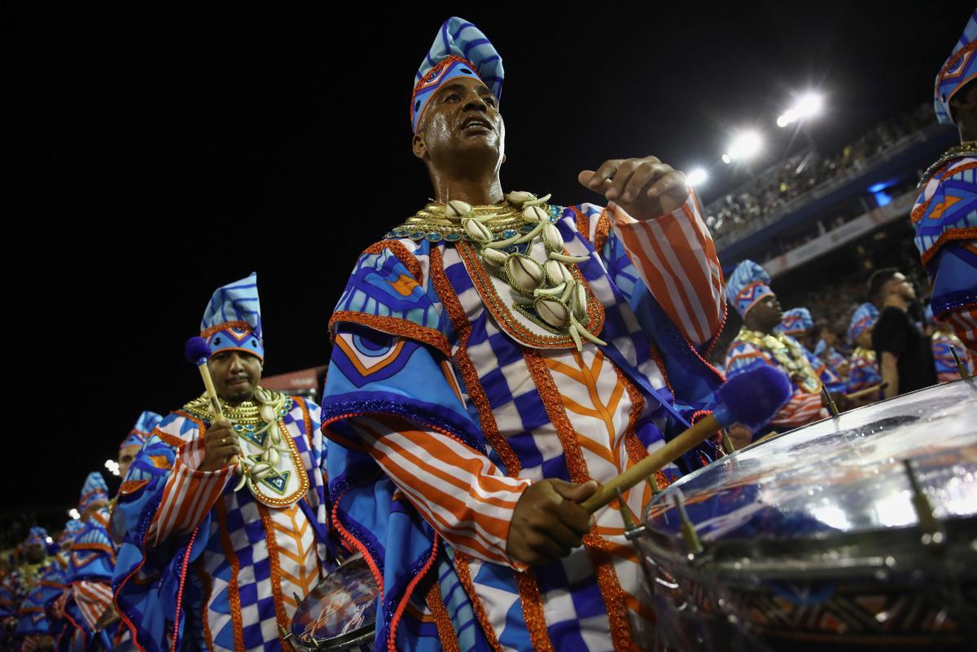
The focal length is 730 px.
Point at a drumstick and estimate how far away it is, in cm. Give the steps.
Location: (731, 410)
Edge pixels: (584, 508), (786, 374)
Apparent span = sqrt((786 - 584)**2 + (508 - 374)**2) = 242 px
Actual span ~ 25.7 cm
Distance = focal length * actual span / apparent span = 730 * 25.7 / 242 = 77.5 cm
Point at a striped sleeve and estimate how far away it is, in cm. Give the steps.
Location: (448, 485)
Edge pixels: (360, 418), (523, 565)
Apparent span = sqrt((523 - 360)**2 + (565 - 418)**2) = 219 px
Actual span ~ 27.9 cm
Distance = focal length * actual span / apparent span = 730 * 27.9 / 219 = 93.0 cm
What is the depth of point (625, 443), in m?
1.019
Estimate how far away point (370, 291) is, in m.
1.075
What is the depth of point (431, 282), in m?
1.126
